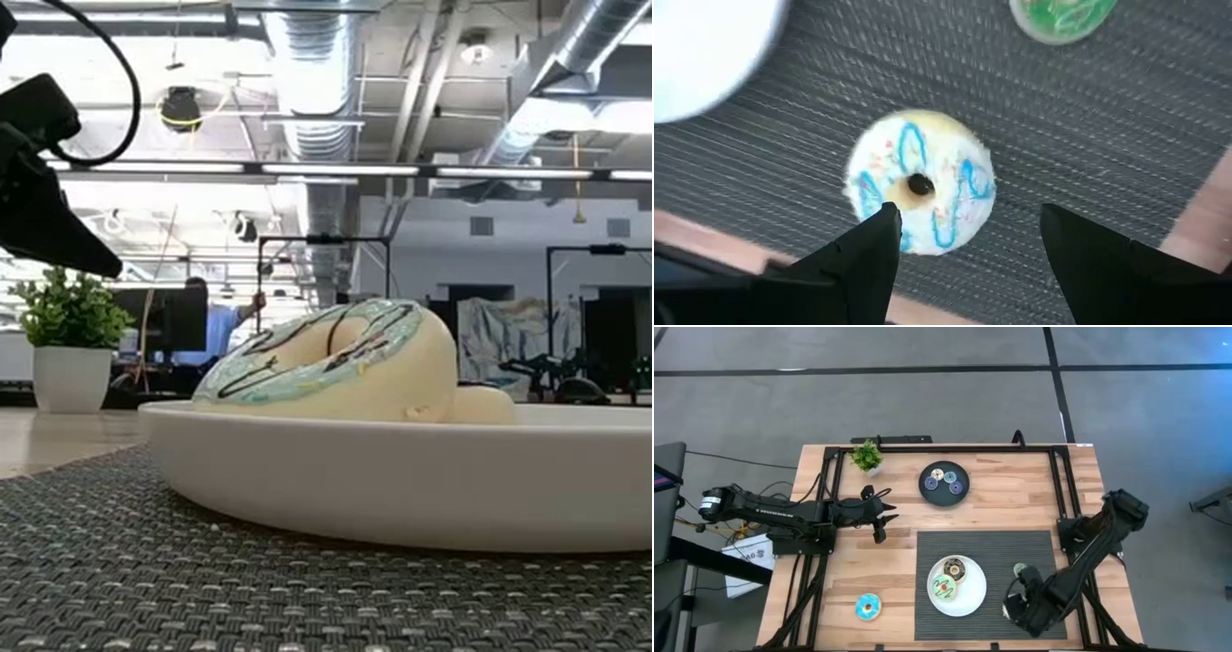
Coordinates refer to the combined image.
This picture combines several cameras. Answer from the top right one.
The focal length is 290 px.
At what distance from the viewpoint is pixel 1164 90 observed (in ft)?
0.512

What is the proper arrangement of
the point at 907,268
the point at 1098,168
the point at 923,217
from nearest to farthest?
the point at 923,217
the point at 1098,168
the point at 907,268

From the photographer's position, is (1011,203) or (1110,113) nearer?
(1110,113)

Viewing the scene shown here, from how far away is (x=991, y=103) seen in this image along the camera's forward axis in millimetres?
166

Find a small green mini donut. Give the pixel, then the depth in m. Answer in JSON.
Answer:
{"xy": [1062, 17], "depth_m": 0.137}

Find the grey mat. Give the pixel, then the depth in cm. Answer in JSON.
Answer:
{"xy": [1123, 163], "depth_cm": 16.9}

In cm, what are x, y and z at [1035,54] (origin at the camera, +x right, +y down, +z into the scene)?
(4.8, -5.9, 15.7)

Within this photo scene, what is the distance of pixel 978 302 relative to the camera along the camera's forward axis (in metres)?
0.207

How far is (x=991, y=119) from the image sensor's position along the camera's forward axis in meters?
0.169

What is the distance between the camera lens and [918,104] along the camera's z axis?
17.0 cm

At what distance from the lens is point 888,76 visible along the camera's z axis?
16.7cm

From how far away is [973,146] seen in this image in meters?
0.148

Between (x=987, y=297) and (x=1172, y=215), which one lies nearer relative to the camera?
(x=1172, y=215)

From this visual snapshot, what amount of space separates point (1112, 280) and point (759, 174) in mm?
204

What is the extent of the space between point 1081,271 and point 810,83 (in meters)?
0.166

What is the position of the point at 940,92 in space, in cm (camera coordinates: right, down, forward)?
(-0.3, -4.1, 16.7)

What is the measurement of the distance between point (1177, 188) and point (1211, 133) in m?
0.034

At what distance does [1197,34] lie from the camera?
0.484ft

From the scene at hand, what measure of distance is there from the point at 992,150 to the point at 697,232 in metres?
0.219
